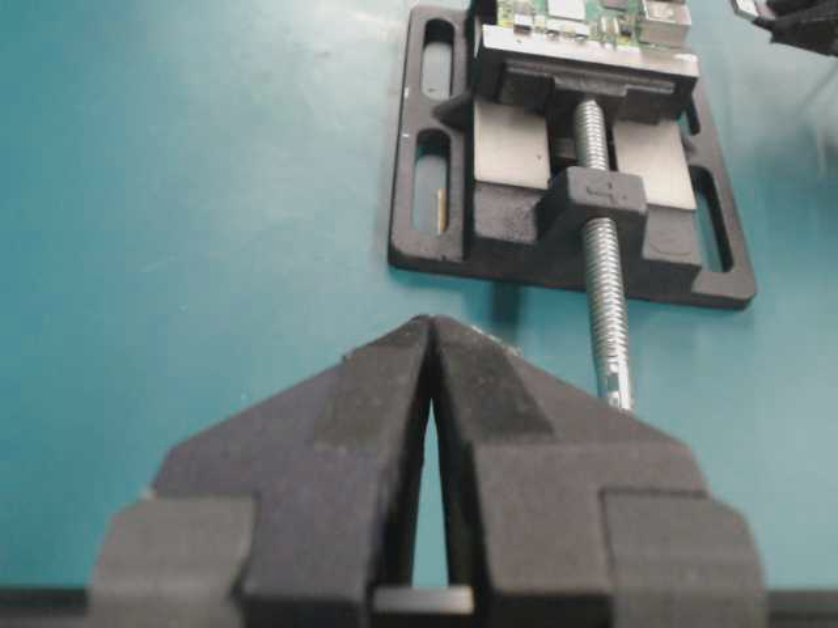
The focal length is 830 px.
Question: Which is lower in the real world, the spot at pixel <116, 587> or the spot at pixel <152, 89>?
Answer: spot at pixel <152, 89>

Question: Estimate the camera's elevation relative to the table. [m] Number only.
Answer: 0.271

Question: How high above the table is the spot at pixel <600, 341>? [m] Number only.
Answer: 0.043

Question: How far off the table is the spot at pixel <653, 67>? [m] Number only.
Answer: 0.058

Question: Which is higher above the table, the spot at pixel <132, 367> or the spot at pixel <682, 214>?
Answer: spot at pixel <682, 214>

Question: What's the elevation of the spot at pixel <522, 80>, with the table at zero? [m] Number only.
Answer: 0.046

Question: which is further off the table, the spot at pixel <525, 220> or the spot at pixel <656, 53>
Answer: spot at pixel <656, 53>

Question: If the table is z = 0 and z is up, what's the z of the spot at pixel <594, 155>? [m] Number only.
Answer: 0.043

